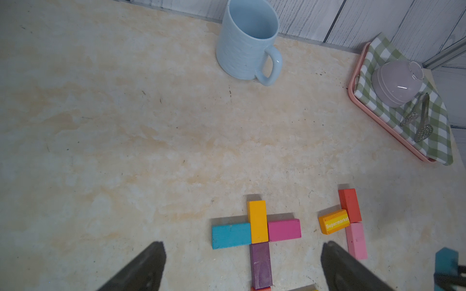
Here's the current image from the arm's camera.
The range from the camera to the pink wooden block @ <284, 229> is 269 mm.
The range from the camera to the small orange wooden block @ <334, 221> is 298 mm.
The range from the camera to the red wooden block @ <348, 198> is 318 mm.
With respect to the gripper tips, the lateral displacement of the small orange wooden block @ <334, 221> is 176 mm to the right.
Relative to my fingers, the pink wooden block @ <284, 229> is on my right.
